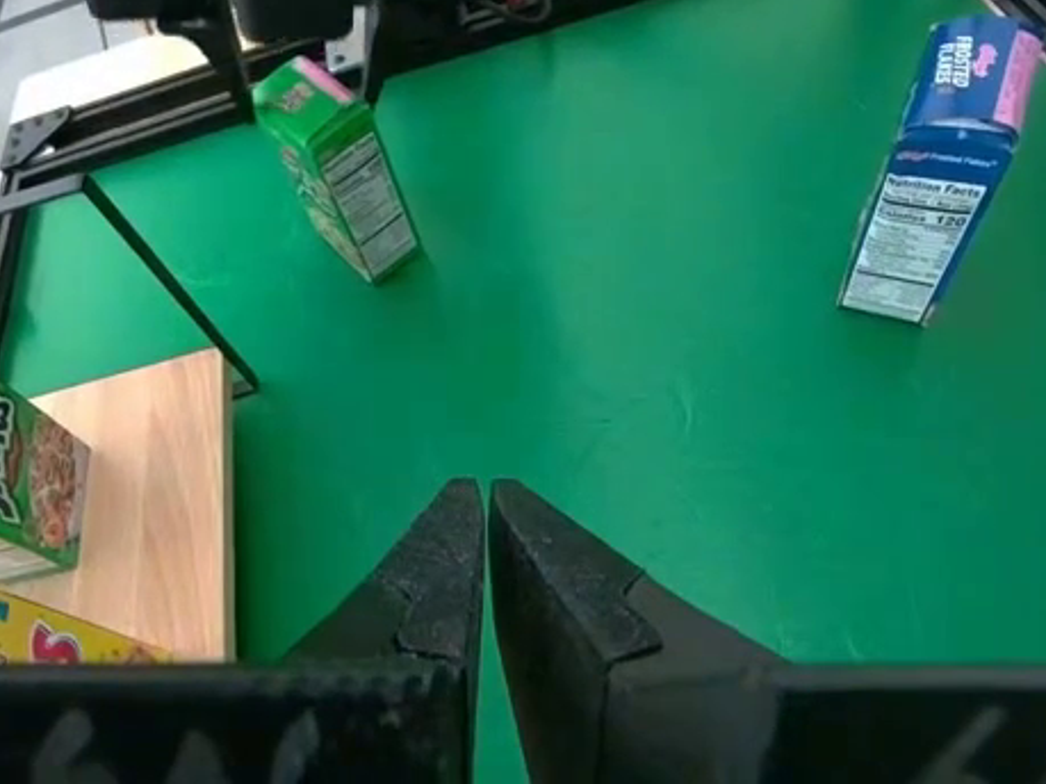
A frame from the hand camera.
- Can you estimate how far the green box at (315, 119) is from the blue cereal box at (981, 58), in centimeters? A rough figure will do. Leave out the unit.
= 30
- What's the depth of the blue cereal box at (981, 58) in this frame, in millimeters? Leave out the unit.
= 297
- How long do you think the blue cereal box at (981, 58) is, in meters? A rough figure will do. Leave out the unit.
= 0.14
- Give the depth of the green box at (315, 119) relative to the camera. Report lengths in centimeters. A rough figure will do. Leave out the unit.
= 39
